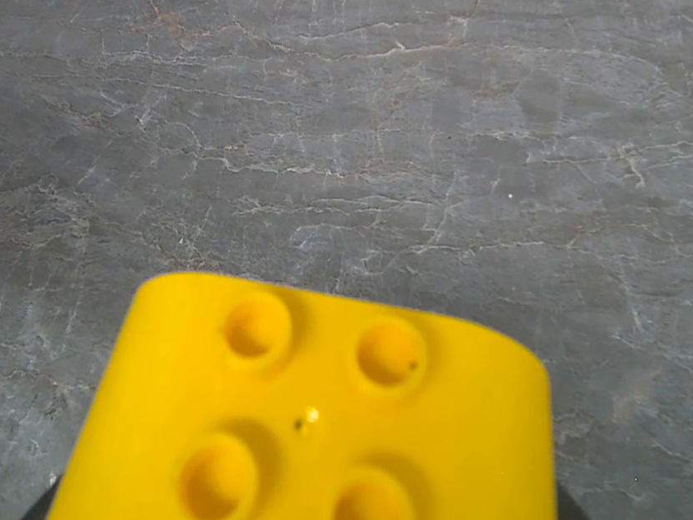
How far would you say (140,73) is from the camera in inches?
12.14

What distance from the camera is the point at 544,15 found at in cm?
31.4

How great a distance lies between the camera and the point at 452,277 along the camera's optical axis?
9.63 inches

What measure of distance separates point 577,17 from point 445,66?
0.269 ft

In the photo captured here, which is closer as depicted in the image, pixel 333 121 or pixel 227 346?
pixel 227 346

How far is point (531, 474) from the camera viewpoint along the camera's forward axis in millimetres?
69

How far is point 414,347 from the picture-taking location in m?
0.069

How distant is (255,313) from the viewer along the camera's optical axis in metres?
0.071

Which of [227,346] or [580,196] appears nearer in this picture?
[227,346]

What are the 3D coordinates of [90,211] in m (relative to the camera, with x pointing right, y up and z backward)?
(-0.126, 0.022, -0.266)

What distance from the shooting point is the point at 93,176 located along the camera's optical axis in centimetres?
27.5

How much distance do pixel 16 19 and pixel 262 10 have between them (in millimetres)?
165

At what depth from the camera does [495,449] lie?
2.66 inches

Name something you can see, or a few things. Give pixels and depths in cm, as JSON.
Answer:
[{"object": "rounded yellow top brick", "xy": [318, 438], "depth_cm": 6.6}]

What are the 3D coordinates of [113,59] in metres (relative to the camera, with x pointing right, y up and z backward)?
(-0.140, 0.112, -0.314)

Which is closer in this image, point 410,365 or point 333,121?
point 410,365

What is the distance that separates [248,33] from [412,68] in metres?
0.100

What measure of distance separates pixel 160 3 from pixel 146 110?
0.289ft
